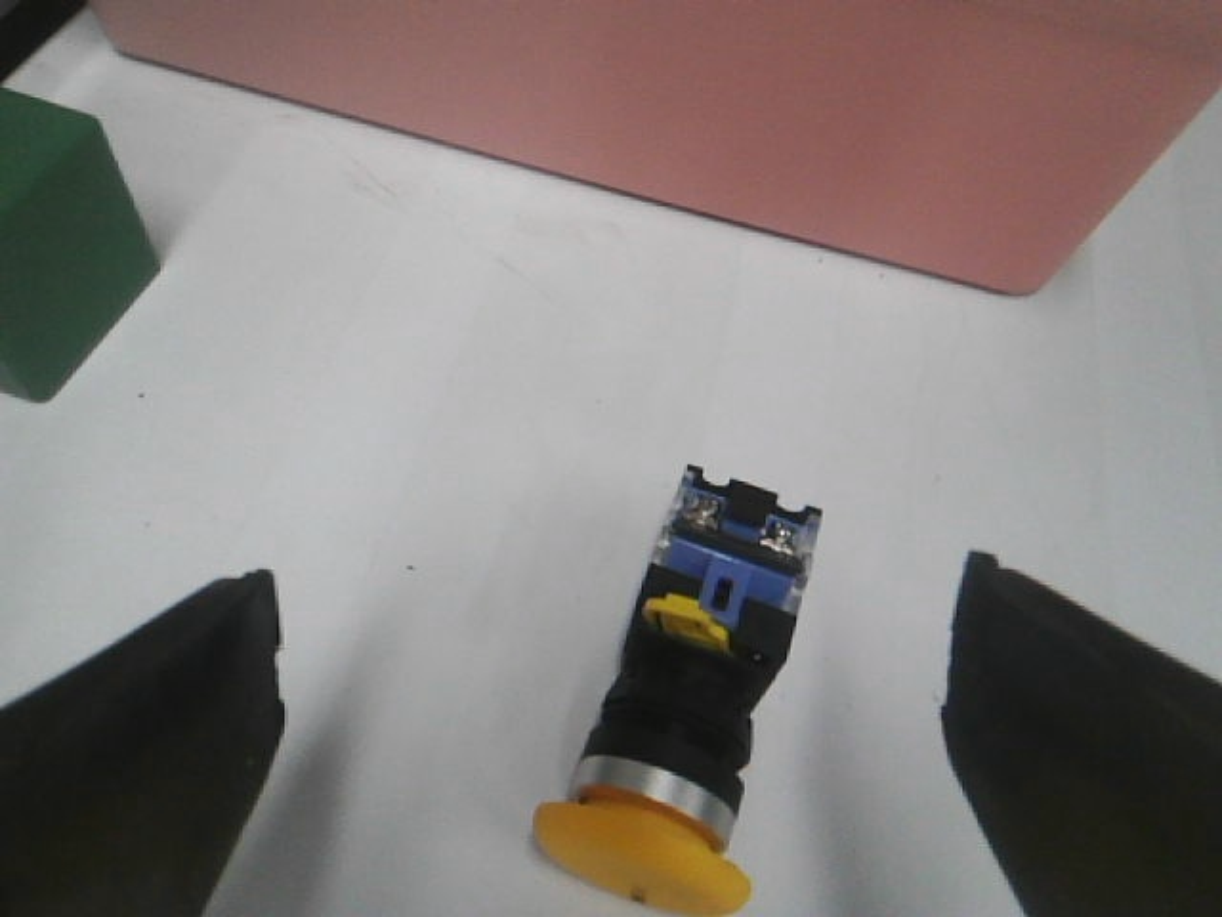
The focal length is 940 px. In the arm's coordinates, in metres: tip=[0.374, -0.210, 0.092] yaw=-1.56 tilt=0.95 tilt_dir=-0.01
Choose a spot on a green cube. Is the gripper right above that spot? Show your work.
Green cube: at (79, 258)
Going straight down, the gripper lands at: (592, 776)
Gap right in the image ≈ -0.116 m
Gap up in the image ≈ 0.108 m
Image right, in the arm's axes = (cos(yaw), sin(yaw)) = (cos(-1.56), sin(-1.56)) = (0.011, -1.000)
Image up, in the arm's axes = (-sin(yaw), cos(yaw)) = (1.000, 0.011)
Move = gap right × image right + gap up × image up = -0.116 × (0.011, -1.000) + 0.108 × (1.000, 0.011) = (0.107, 0.117) m
Target = tip + move = (0.374, -0.210) + (0.107, 0.117) = (0.481, -0.093) m
Length of the move = √(0.107² + 0.117²) = 0.159 m
Lined up (within 0.02 m)? 0.159 ≥ 0.02, so no
